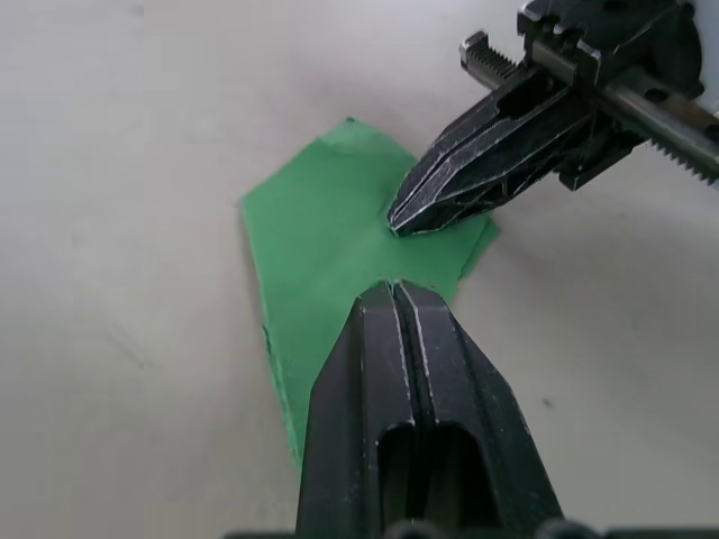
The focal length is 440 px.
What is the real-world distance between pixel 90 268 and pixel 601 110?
15.8cm

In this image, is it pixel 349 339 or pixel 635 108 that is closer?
pixel 349 339

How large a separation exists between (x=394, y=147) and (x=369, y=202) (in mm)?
41

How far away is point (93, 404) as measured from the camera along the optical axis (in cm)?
10.1

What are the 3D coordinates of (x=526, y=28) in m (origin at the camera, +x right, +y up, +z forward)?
(0.054, 0.078, 0.143)

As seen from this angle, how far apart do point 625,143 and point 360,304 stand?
0.129 meters

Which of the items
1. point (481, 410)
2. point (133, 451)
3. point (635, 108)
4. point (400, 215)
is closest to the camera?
point (481, 410)

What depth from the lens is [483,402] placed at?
6.2 cm

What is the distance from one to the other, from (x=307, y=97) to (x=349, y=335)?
15.2 centimetres

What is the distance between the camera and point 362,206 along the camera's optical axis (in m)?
0.162

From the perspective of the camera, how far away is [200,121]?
16.7 cm

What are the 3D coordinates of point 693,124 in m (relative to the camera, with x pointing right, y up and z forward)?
(0.091, 0.039, 0.118)

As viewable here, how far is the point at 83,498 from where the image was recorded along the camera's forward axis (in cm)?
9.0

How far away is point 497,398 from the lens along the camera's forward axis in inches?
2.51

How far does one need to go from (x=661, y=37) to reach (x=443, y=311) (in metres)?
0.118

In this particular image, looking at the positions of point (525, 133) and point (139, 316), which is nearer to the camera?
point (139, 316)

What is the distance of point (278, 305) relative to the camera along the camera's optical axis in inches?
5.04

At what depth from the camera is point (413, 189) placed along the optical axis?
15.0 centimetres

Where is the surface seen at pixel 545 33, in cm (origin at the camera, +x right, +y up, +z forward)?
(5.9, 7.5, 13.9)

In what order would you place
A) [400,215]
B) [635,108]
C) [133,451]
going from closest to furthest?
1. [133,451]
2. [635,108]
3. [400,215]

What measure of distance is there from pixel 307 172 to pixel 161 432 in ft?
0.332

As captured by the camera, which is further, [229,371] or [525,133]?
[525,133]

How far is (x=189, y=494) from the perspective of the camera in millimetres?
96
